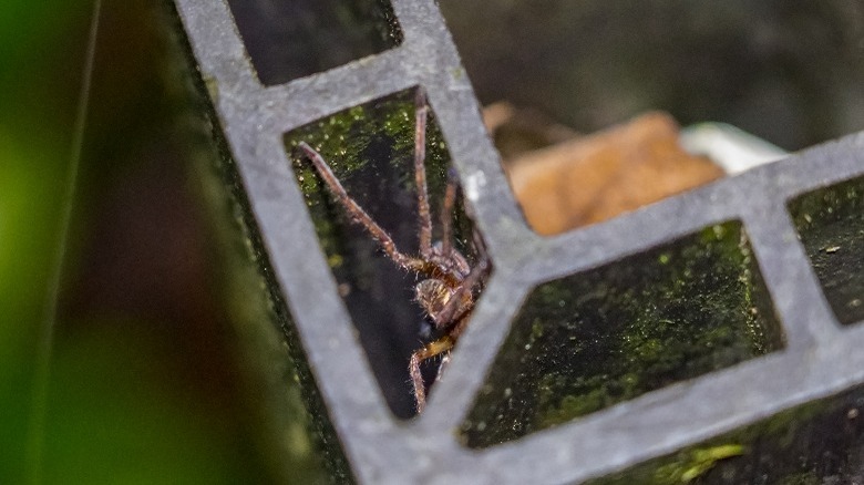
Tell me the distance from the viewpoint to the spider at column 433, row 258. Give it in cm.
=> 23.6 cm
The point at column 116, row 212 is how far from the camera in cm?
=> 24.6 cm
In this picture, how far from the camera is the point at column 557, row 364 in cm?
=> 20.7 cm
What is the distance between the point at column 691, row 229 and the spider at column 433, row 258, measured point to point in cm?
=> 5.9 cm
Give me the depth of the point at column 691, row 229. Give it in cm.
=> 18.6 cm
The point at column 770, row 254 is how far from the camera in cm?
=> 18.5 cm
Now find how far the point at column 557, row 364 is from the point at column 770, row 254. Give it in cm.
=> 3.7 cm
